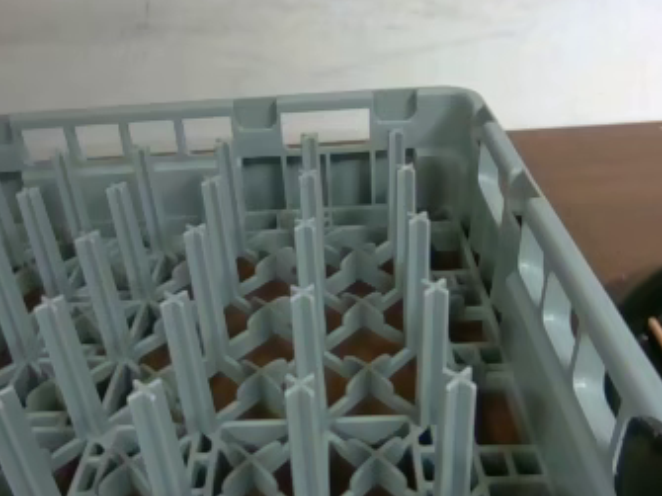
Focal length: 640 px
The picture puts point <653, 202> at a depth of 50 cm.
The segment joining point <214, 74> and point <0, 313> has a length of 33 cm.
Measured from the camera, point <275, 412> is 32 cm away.
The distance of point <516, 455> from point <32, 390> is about 25 cm.
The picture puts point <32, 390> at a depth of 34 cm.
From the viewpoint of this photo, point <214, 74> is 59 cm away.
